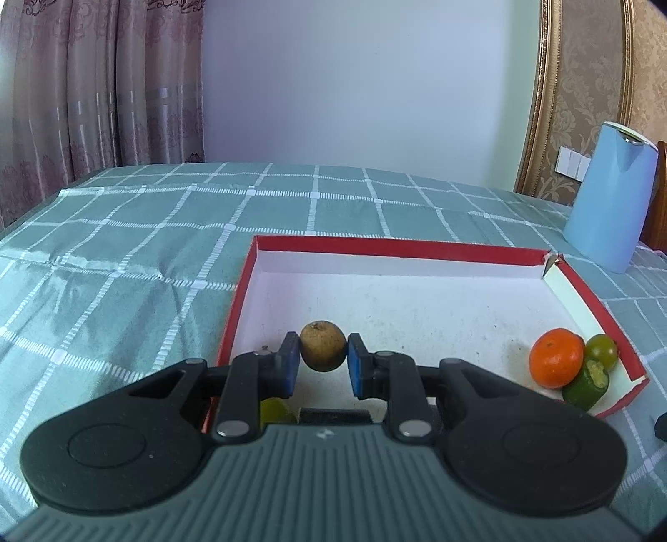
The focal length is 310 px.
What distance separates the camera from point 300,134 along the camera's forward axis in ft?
3.42

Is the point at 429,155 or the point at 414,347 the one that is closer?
the point at 414,347

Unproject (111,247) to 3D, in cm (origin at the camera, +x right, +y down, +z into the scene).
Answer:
(-22.9, -1.8, 27.6)

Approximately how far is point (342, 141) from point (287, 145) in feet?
0.67

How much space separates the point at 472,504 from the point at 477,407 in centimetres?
3.1

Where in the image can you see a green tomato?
(600, 351)

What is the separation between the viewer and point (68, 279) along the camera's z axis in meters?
0.22

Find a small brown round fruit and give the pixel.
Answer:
(323, 345)

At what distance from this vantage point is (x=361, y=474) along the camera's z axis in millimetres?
48

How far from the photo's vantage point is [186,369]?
8.6 centimetres

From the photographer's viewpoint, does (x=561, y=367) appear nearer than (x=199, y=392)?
No

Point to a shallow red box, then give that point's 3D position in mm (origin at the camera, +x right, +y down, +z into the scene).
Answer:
[399,246], at (64, -15, 263)

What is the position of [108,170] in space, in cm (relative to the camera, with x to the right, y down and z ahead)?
(-46.5, -20.0, 52.6)

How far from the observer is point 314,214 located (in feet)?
1.23

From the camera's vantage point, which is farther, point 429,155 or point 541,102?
point 429,155

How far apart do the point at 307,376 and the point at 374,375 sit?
89 mm

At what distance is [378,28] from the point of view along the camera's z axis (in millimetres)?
788

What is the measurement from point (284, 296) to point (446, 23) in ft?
3.35

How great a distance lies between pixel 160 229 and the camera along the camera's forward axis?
0.31m

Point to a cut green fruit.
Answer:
[587,383]

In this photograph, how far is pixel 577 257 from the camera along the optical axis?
14.07 inches
